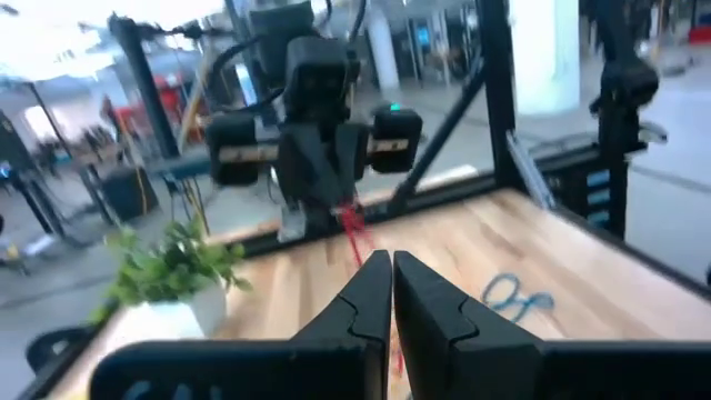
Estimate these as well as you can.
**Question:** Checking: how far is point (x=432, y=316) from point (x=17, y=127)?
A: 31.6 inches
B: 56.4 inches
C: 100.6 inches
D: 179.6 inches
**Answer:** D

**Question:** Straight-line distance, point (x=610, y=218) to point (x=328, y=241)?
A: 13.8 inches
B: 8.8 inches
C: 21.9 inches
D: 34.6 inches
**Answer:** C

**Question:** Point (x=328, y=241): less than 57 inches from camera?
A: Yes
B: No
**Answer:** A

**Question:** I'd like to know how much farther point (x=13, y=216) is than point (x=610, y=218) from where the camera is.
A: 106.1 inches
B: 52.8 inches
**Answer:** A

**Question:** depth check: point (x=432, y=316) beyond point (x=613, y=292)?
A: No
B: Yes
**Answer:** A

